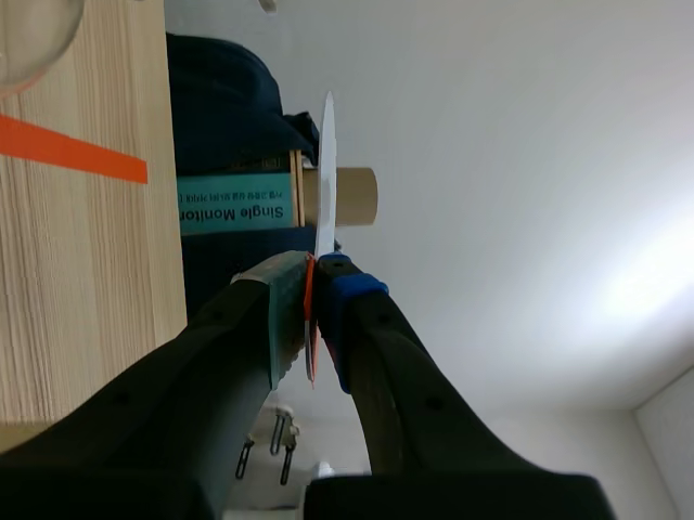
[request] I'm trying to tell which is farther from the camera, the surface at (56, 124) or the surface at (475, 206).
[reply] the surface at (475, 206)
[request] Tell which is farther away: the surface at (550, 372) or the surface at (116, 67).
[reply] the surface at (550, 372)
[request] So which is further, the surface at (441, 134) or the surface at (435, 293)?
[reply] the surface at (435, 293)
[request] Is the surface at (452, 250) in excess of 200 cm from the lens?
[reply] nope
[request] What's the length of the vector from the surface at (441, 134) to the surface at (56, 124)?
[reply] 79.2 cm
